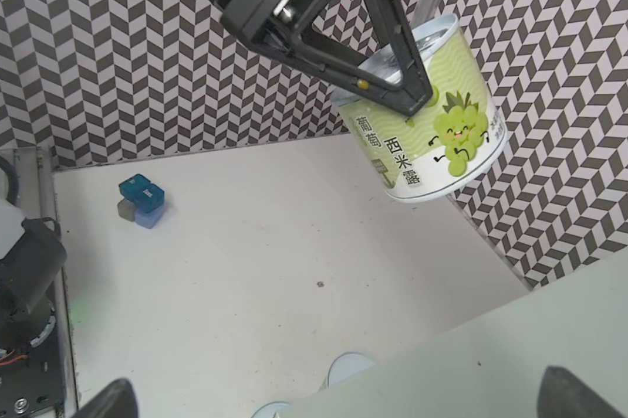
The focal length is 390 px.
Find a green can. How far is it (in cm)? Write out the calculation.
Position in the image: (431, 150)
Endpoints: (364, 152), (483, 80)
Apparent size = sqrt((483 - 364)^2 + (152 - 80)^2) = 139 px
Physical size ≈ 7.2 cm
Depth = focal length * physical size / apparent size = 390 * 7.2 / 139 = 20.2 cm
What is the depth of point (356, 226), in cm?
72.3
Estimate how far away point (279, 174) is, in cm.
77.1
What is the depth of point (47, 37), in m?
0.56
